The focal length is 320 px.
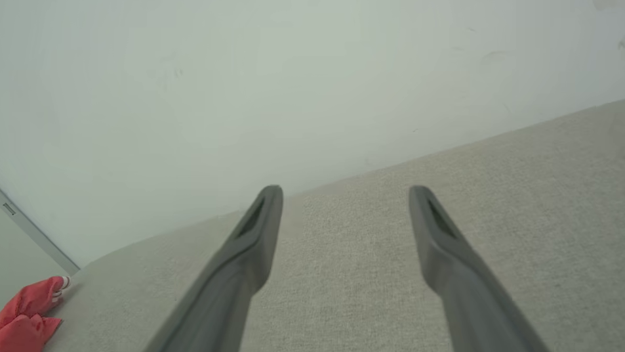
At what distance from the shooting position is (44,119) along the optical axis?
0.768 meters

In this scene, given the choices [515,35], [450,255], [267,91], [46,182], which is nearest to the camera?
[450,255]

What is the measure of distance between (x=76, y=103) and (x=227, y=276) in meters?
0.836

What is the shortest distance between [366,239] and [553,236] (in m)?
0.167

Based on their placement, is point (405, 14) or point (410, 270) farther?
point (405, 14)

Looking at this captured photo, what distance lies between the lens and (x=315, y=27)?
548mm

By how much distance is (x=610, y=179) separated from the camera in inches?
10.14

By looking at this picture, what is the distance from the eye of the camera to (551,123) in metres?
0.386

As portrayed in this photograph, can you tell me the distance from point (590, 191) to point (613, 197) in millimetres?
18

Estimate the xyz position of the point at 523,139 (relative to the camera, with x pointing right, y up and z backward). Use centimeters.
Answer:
(26.3, 4.6, -37.5)

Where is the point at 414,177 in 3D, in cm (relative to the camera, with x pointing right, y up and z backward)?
(13.1, -0.2, -40.2)

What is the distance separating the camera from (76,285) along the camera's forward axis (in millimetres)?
606

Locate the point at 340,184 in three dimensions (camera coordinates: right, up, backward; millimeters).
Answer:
(42, -13, -492)

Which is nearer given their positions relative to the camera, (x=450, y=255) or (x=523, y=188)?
(x=450, y=255)

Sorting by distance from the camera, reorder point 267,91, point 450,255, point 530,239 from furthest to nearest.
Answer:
point 267,91, point 530,239, point 450,255

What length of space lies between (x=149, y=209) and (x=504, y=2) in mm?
875

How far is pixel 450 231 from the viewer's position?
0.082 m

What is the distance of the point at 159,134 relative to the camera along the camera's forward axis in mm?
720

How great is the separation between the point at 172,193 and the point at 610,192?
0.807m

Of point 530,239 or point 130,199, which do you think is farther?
point 130,199

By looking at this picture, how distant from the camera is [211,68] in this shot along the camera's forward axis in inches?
24.54

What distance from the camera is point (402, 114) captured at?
585mm

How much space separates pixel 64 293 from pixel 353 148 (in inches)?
23.24
